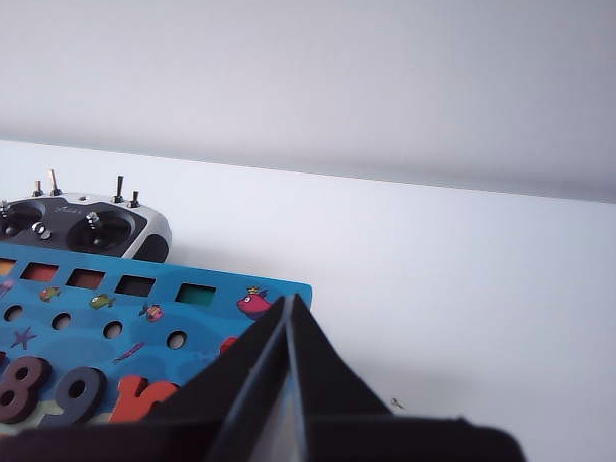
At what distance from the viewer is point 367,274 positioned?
0.422 meters

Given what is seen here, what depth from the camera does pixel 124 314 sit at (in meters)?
0.317

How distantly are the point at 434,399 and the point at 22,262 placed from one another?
0.322 m

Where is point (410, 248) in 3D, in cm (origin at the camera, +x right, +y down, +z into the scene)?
(10.1, 1.7, 45.0)

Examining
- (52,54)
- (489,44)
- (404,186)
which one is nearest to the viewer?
(489,44)

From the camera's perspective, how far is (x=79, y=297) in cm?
33.1

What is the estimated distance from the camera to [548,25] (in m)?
0.441

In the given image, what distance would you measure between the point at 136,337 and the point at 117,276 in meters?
0.054

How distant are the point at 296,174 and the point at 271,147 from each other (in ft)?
0.195

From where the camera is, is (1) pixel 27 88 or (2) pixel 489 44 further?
(1) pixel 27 88

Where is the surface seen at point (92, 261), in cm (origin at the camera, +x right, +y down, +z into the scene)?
(-16.1, 2.3, 34.8)

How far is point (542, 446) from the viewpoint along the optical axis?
0.938 feet

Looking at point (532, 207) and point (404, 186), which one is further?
point (404, 186)

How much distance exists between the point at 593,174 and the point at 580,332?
245 mm

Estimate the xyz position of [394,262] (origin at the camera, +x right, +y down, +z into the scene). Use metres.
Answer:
(0.082, 0.030, 0.434)

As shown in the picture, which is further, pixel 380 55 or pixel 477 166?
pixel 477 166

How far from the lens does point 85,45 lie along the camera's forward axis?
59.5 centimetres

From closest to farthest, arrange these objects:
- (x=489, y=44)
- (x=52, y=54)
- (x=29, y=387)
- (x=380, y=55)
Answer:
(x=29, y=387) < (x=489, y=44) < (x=380, y=55) < (x=52, y=54)

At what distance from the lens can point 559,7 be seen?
0.429 m

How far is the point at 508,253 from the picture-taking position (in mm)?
439

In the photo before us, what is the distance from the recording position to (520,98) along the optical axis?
0.491 meters

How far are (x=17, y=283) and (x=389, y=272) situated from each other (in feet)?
0.985

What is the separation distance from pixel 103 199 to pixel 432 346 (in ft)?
1.056
